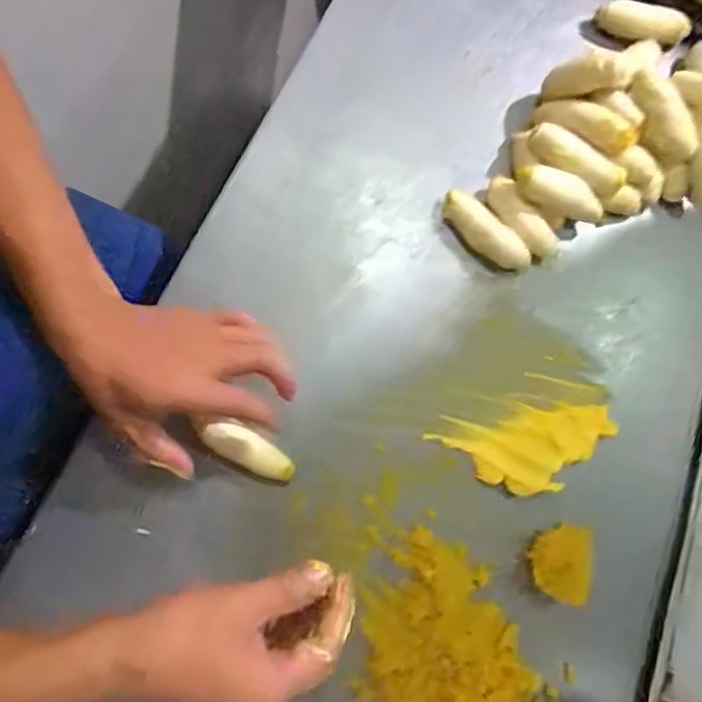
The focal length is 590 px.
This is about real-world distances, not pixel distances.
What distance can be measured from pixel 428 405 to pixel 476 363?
0.062 meters

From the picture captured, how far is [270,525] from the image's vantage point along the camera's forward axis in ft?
1.711

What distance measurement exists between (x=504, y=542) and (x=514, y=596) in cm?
4.6

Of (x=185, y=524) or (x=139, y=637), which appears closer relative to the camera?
(x=139, y=637)

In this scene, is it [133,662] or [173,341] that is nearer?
[133,662]

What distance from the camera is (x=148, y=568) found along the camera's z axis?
50.8 cm

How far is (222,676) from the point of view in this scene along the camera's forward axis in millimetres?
319

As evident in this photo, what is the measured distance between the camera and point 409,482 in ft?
1.717

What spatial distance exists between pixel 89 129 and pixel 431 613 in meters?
0.710

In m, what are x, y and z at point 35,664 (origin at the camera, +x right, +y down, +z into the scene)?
(-0.164, 0.163, 0.304)

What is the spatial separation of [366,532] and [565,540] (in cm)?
17.3

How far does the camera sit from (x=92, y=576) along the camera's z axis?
49.7 centimetres

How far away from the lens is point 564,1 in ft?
1.967

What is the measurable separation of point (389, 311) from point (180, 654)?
339mm

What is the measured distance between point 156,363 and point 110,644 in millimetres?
185

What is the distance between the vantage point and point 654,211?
22.62 inches

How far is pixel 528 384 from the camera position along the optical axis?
1.791ft

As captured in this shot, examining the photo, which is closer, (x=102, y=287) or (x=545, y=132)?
(x=102, y=287)

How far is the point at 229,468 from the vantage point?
522mm

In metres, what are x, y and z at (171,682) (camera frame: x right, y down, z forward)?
(-0.096, 0.176, 0.311)

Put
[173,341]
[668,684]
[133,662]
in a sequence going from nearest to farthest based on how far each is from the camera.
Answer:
[133,662], [173,341], [668,684]

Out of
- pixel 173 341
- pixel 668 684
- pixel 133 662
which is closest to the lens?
pixel 133 662

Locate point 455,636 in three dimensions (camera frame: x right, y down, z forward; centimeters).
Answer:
(8.9, 24.3, 49.6)
